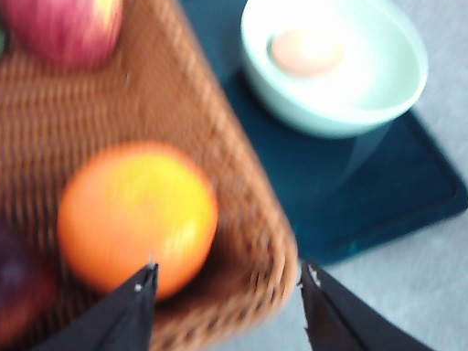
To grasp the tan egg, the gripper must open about 4 cm.
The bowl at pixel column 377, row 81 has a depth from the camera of 33 cm.
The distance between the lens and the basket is 26 cm.
